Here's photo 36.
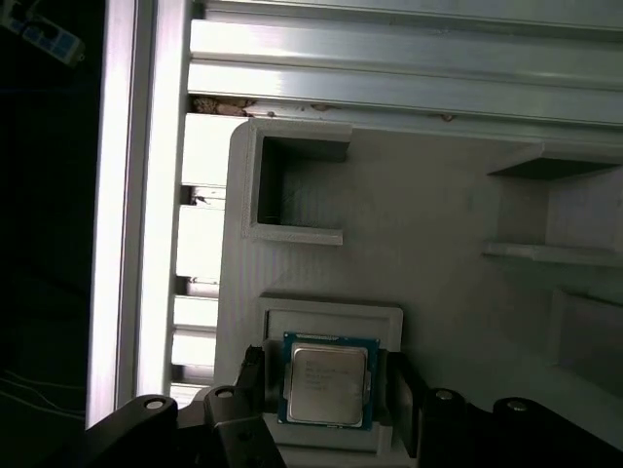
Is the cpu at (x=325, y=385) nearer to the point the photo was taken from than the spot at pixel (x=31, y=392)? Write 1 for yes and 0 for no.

1

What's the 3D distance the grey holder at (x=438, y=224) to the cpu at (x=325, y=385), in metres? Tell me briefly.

The distance is about 0.080m.

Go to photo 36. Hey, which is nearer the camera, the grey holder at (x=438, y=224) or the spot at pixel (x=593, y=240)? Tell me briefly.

The spot at pixel (x=593, y=240) is the nearer one.

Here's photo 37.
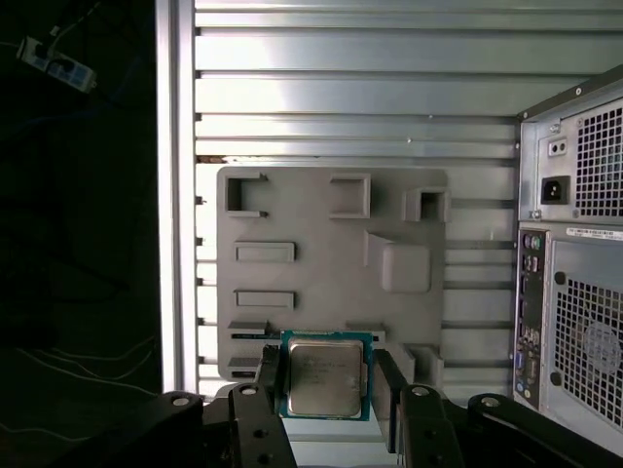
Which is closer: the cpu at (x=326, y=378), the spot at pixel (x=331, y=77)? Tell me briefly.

I'd say the cpu at (x=326, y=378).

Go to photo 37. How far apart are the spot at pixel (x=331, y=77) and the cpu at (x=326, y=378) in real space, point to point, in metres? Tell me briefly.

Roughly 0.295m.

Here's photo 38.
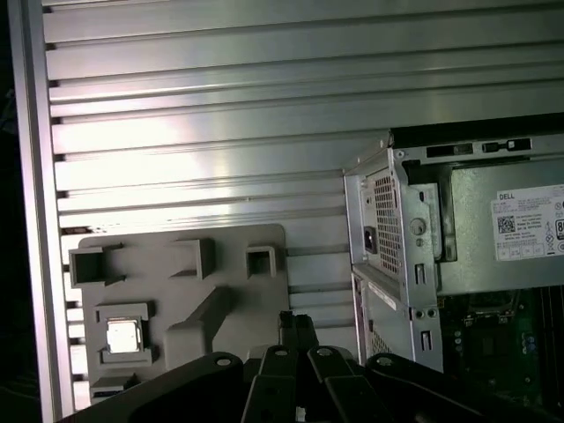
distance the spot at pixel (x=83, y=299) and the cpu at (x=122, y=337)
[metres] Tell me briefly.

It comes to 0.063m.

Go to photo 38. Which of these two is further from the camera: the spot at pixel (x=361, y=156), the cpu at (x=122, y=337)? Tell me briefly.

My answer is the cpu at (x=122, y=337).

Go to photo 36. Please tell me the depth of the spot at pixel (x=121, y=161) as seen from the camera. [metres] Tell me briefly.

Estimated at 0.167m.

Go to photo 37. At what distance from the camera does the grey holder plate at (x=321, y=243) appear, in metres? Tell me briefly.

Close to 0.367m.

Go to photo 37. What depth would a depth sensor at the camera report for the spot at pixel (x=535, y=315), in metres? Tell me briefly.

About 0.334m from the camera.

